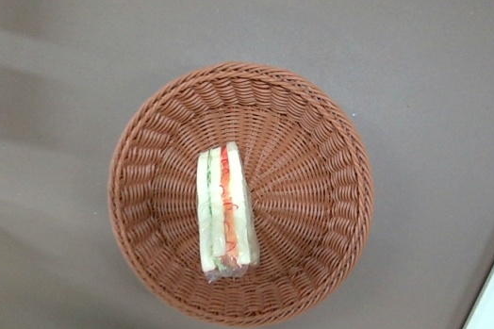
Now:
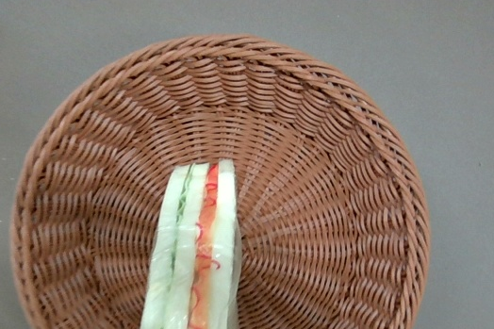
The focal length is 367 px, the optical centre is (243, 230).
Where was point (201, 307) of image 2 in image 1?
[231, 230]
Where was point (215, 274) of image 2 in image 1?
[236, 211]
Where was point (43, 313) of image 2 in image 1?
[139, 261]
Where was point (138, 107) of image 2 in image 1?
[169, 121]
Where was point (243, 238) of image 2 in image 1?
[252, 190]
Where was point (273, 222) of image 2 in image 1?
[270, 176]
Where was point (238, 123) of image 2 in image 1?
[234, 116]
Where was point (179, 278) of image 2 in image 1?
[215, 217]
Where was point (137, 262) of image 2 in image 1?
[187, 220]
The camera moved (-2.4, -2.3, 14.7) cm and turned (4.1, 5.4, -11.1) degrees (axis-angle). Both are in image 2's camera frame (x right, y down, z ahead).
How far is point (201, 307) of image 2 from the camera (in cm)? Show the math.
Match in image 1: (231, 230)
Lens distortion: small
Without the rotation = (231, 230) rotated by (-4.1, -5.4, 11.1) degrees = (194, 251)
Parallax in y = 251 − 307 = -56 px
Pixels from centre = 251 − 230 = 21 px
Depth = (focal length × move down − pixels from centre × move ahead) ÷ parallax = (367 × (-2.3) − 21 × 14.7) ÷ (-56) = (-844.1 − 308.7) ÷ (-56) = -1152.8 ÷ (-56) = 20.6 cm
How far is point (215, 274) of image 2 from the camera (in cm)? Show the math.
Match in image 1: (236, 211)
Lens distortion: small
Without the rotation = (236, 211) rotated by (-4.1, -5.4, 11.1) degrees = (203, 233)
Parallax in y = 233 − 274 = -41 px
Pixels from centre = 233 − 230 = 3 px
Depth = (focal length × move down − pixels from centre × move ahead) ÷ parallax = (367 × (-2.3) − 3 × 14.7) ÷ (-41) = (-844.1 − 44.1) ÷ (-41) = -888.2 ÷ (-41) = 21.7 cm
